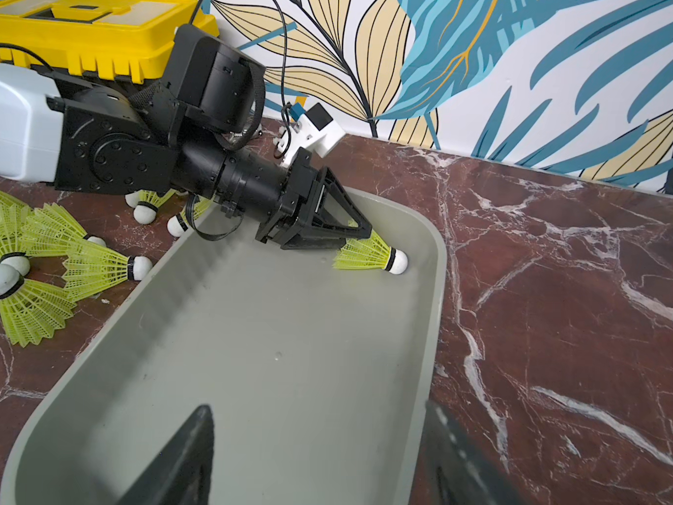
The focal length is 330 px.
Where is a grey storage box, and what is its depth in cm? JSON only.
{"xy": [261, 375], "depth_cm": 31.0}
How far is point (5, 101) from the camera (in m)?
0.187
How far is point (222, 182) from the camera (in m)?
0.294
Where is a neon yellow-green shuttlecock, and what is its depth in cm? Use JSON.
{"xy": [369, 254], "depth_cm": 36.3}
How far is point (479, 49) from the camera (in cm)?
46.5
